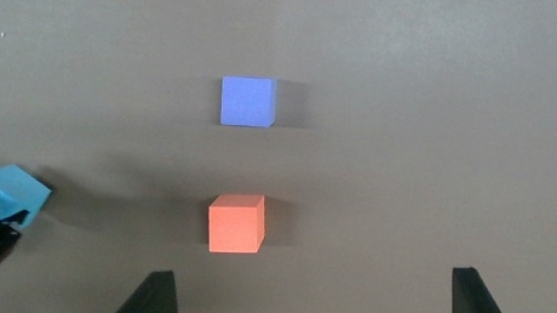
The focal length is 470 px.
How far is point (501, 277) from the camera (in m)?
0.669
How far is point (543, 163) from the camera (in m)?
0.652
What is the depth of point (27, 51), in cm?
63.8
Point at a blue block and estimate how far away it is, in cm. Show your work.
Position in the image: (247, 97)
Edge pixels: (221, 100), (276, 103)
Size in pixels = sqrt((276 - 221)^2 + (103 - 100)^2) = 55 px
True size: about 6.7 cm
Depth = focal length * true size / size in pixels = 470 * 6.7 / 55 = 57.3 cm
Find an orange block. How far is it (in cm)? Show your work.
Position in the image: (236, 216)
Edge pixels: (236, 194), (236, 251)
Size in pixels = 251 - 194 = 57 px
True size: about 7.5 cm
Depth = focal length * true size / size in pixels = 470 * 7.5 / 57 = 61.8 cm
